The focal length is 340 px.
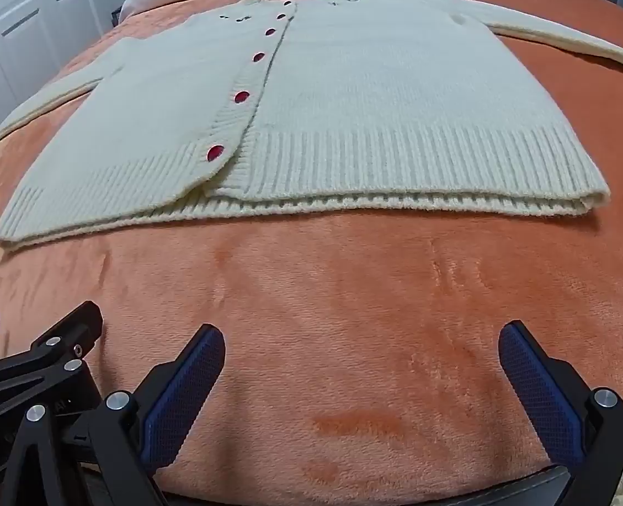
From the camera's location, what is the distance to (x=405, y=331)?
0.12 metres

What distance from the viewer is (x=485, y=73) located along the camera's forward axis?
20.5 centimetres

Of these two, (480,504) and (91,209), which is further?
(91,209)

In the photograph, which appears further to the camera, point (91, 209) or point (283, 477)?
point (91, 209)

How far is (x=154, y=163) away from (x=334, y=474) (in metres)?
0.20

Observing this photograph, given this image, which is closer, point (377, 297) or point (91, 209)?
point (377, 297)

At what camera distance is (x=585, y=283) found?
4.49 inches

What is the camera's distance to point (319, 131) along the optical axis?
0.19m

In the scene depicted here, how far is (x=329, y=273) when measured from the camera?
142 mm

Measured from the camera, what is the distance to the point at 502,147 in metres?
0.16

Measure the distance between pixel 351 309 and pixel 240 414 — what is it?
59 millimetres

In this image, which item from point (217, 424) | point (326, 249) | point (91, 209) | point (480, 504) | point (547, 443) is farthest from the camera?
point (91, 209)

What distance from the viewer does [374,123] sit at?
187 mm

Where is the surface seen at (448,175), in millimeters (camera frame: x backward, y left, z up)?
(-153, -66, 37)

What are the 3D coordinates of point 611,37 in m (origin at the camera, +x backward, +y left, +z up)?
(-0.334, -0.524, 0.389)

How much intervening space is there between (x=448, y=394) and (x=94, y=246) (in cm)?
19.9

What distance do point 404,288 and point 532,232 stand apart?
0.07 m

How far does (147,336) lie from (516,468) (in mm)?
155

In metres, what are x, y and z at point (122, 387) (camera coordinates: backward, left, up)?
(-0.124, 0.084, -0.059)

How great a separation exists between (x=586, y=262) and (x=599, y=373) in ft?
0.18

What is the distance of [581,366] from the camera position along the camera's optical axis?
9.5 centimetres

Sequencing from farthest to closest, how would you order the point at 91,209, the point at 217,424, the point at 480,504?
the point at 91,209
the point at 217,424
the point at 480,504

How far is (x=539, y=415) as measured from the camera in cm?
6.8
